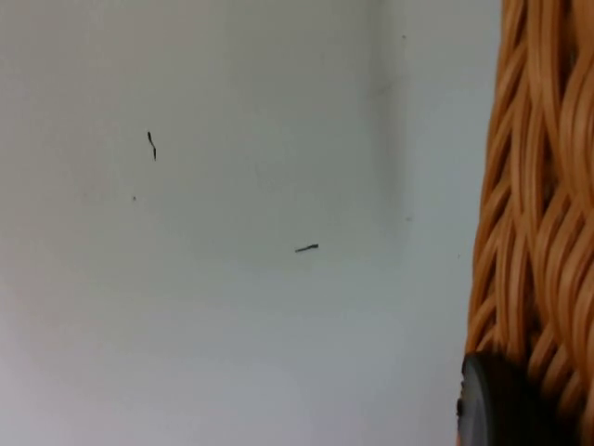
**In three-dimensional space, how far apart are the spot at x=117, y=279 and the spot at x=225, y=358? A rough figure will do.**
7 cm.

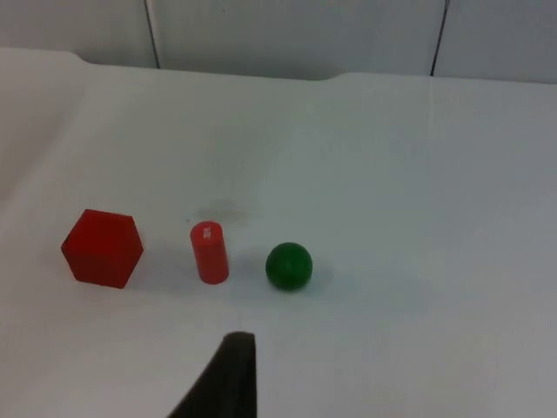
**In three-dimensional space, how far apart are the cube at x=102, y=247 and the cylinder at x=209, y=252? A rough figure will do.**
9 cm.

